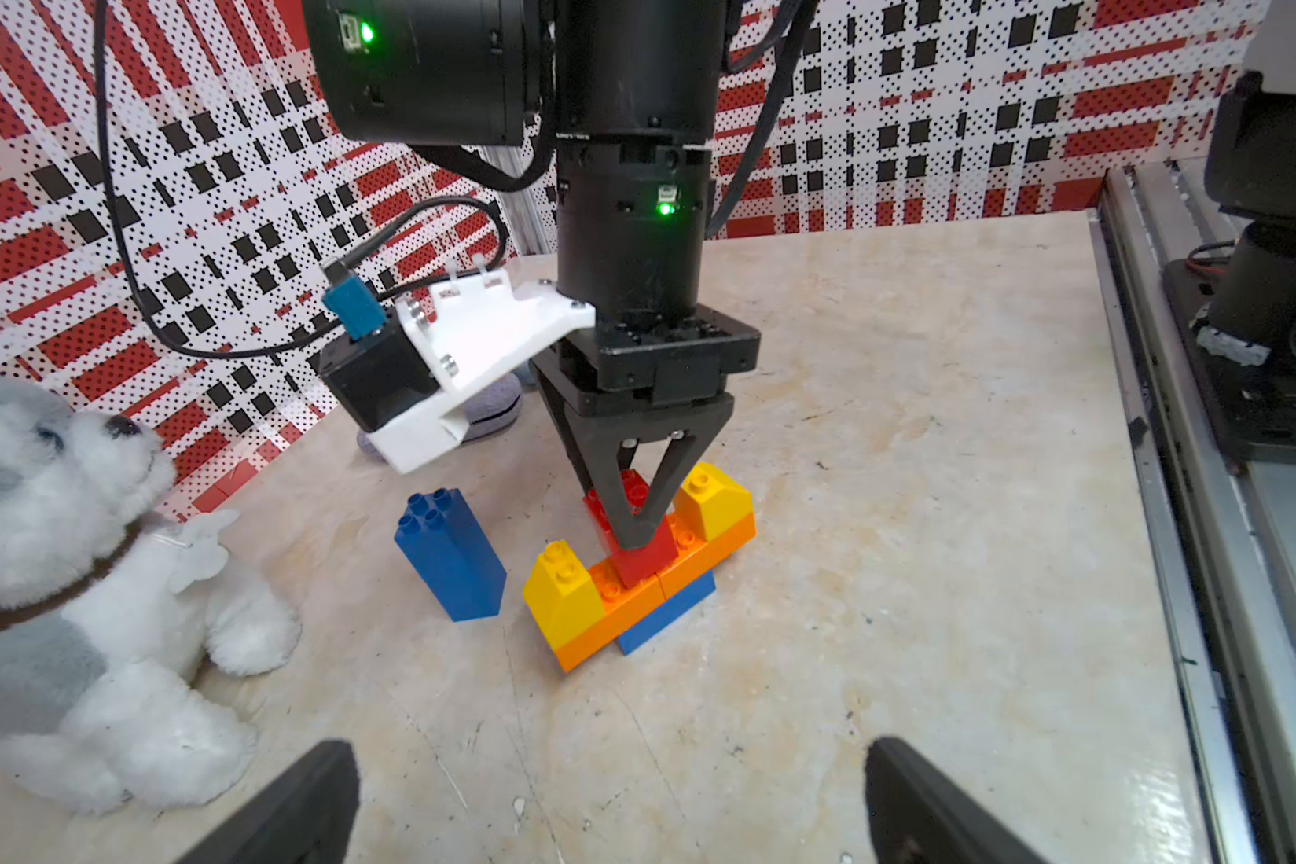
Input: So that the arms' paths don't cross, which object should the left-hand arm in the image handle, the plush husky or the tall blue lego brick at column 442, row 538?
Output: the plush husky
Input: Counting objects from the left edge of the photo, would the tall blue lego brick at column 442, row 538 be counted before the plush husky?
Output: no
